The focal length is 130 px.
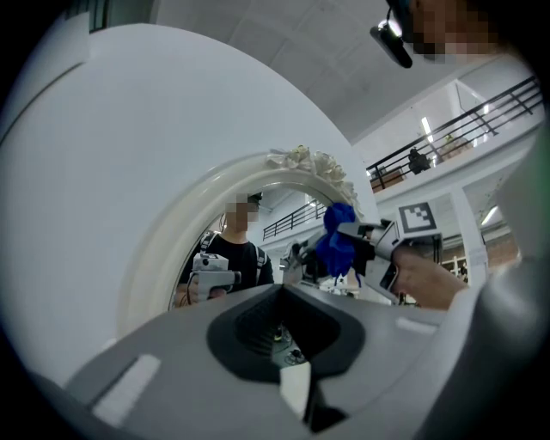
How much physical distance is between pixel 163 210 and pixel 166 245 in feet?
0.126

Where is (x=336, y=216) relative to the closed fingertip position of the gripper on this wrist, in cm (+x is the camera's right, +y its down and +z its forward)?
(12.6, -6.1, 17.3)

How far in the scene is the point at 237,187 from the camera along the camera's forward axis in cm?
16.4

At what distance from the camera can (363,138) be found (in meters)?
2.939

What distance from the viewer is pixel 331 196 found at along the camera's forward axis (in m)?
0.308

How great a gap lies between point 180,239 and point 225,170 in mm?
101

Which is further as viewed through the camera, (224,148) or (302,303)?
(224,148)

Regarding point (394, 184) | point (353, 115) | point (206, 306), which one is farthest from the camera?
point (353, 115)

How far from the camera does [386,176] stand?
2215mm

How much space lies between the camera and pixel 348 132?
3007 mm

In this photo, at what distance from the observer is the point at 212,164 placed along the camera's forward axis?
0.537 ft

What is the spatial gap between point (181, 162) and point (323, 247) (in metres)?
0.304

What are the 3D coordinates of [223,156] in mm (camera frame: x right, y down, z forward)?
(-83, -96, 176)

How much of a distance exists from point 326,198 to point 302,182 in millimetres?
90

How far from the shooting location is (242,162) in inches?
6.86

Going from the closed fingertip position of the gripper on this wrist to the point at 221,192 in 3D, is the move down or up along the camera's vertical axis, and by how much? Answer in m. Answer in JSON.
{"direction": "up", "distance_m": 0.087}

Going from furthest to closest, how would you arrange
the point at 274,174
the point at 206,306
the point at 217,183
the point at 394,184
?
the point at 394,184 > the point at 274,174 > the point at 217,183 > the point at 206,306

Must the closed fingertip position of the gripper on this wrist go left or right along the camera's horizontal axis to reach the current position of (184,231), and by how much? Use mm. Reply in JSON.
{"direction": "left", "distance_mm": 102}

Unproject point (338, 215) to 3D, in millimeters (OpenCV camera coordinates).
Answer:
(138, -12, 282)

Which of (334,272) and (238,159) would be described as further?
(334,272)

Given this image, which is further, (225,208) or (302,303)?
(225,208)

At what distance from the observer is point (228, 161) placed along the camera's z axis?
16.8cm

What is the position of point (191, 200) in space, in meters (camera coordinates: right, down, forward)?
(-0.094, -0.022, 0.125)

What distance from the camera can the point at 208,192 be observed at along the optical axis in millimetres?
138

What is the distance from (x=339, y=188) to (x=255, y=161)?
215mm

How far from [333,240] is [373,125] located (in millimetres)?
4094

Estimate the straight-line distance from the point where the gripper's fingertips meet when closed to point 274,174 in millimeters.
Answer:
162
